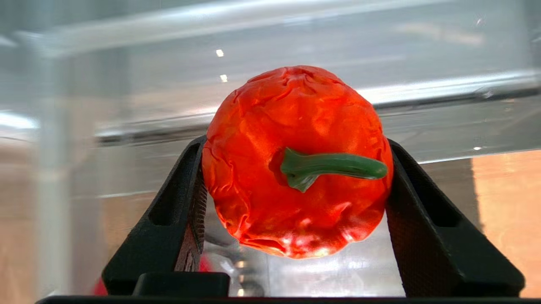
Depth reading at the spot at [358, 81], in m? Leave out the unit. 0.245
